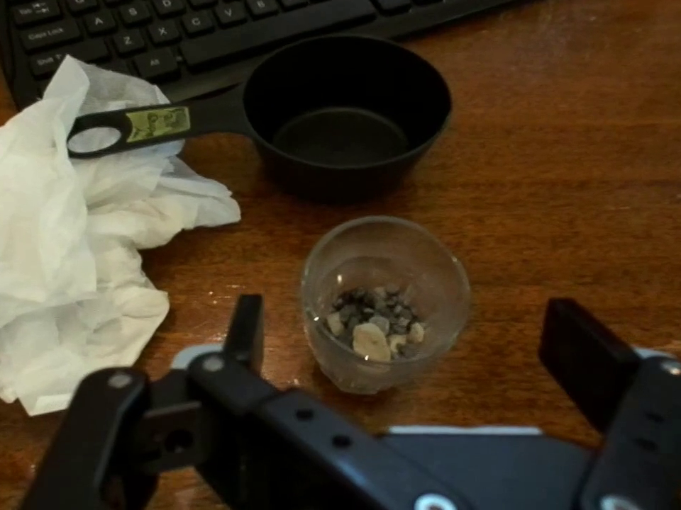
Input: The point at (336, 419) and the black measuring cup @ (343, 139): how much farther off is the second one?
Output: Approximately 17.4 cm.
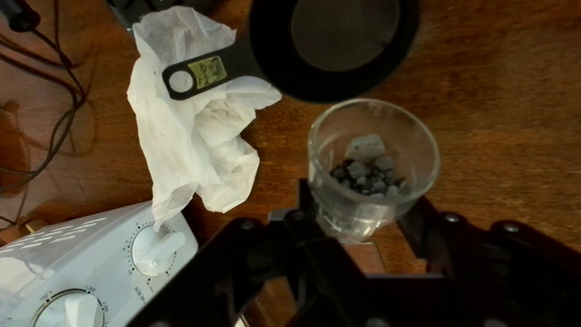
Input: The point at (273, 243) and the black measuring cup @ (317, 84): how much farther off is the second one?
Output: Approximately 8.0 cm.
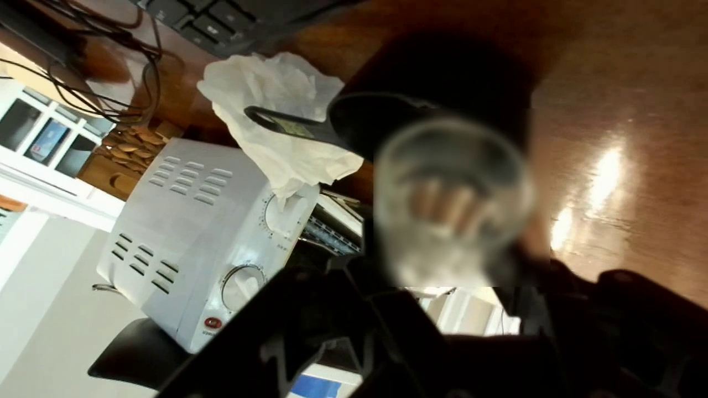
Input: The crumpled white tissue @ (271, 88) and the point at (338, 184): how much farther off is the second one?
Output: Approximately 19.5 cm.
